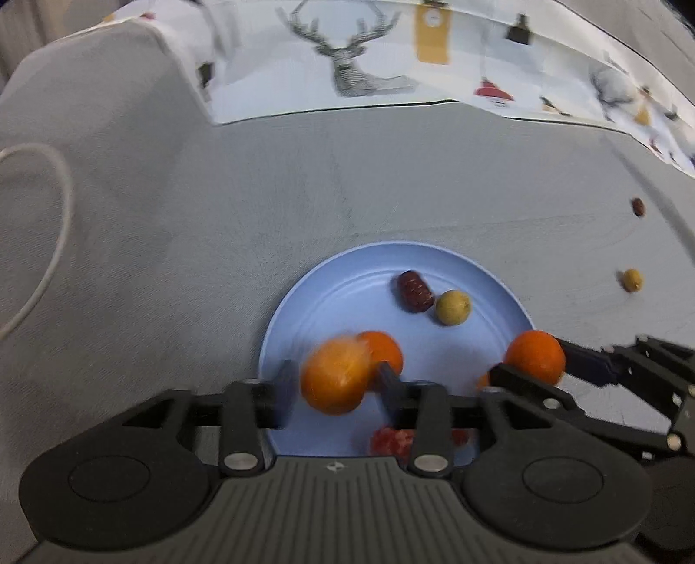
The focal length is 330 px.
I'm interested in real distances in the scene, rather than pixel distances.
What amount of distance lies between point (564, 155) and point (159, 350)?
1.794 feet

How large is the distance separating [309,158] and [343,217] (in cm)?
8.9

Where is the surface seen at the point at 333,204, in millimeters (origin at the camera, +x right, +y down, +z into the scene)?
(-5, -77, 286)

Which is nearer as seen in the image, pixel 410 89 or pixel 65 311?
pixel 65 311

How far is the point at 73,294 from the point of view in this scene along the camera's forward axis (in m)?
0.12

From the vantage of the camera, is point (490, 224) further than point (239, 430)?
Yes

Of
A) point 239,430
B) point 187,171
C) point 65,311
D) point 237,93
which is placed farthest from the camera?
point 237,93

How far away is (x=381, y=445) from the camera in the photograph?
0.17 m

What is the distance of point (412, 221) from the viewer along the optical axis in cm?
28.3

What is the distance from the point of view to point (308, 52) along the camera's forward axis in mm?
382

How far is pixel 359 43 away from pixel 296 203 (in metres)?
0.33

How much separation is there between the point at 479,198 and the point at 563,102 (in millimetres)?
430

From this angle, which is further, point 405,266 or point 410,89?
point 410,89

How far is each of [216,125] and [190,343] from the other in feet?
0.93

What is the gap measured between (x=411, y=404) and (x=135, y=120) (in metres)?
0.27

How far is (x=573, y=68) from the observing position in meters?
0.40

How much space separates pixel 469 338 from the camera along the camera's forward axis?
223mm

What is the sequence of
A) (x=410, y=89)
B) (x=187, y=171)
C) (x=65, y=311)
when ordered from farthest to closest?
(x=410, y=89)
(x=187, y=171)
(x=65, y=311)

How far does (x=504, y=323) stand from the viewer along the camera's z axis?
22.3 cm

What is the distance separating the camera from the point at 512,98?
43.0 centimetres

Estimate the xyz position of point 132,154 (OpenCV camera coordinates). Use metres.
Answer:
(-0.153, -0.101, 0.189)

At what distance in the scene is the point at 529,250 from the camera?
0.911 feet

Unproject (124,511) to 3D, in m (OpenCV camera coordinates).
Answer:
(-0.038, 0.040, 0.037)
